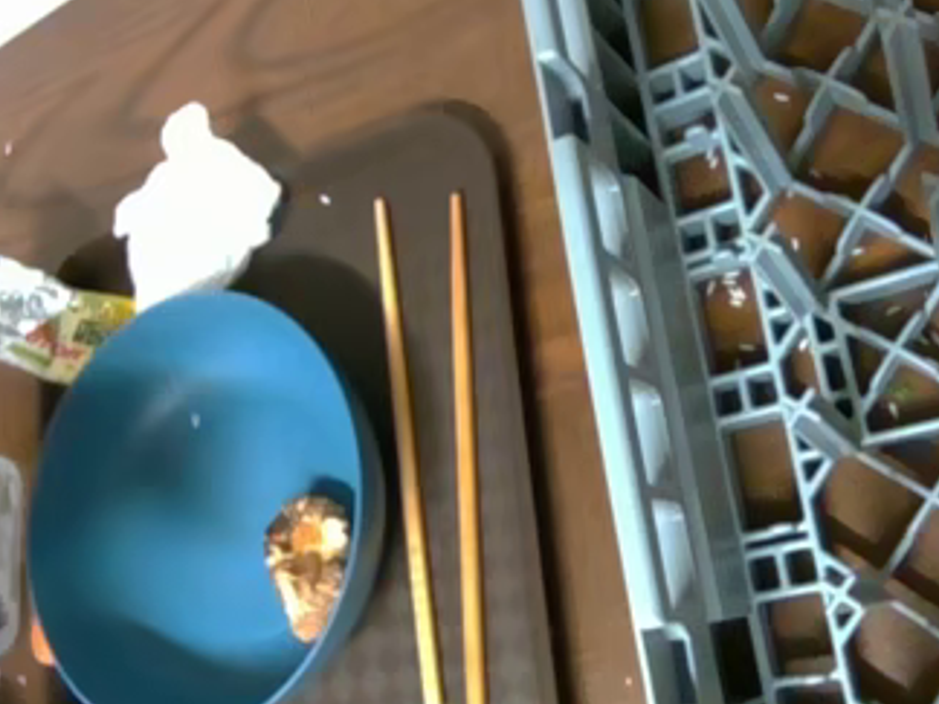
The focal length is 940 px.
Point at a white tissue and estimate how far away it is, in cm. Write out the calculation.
Location: (192, 218)
Opposite edges: (146, 183), (237, 277)
Apparent span = sqrt((237 - 146)^2 + (277 - 183)^2) = 131 px
Physical span: about 6.5 cm
Distance = focal length * physical span / apparent span = 940 * 6.5 / 131 = 46.6 cm
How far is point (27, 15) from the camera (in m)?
0.589
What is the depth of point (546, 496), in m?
0.401
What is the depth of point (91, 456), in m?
0.472
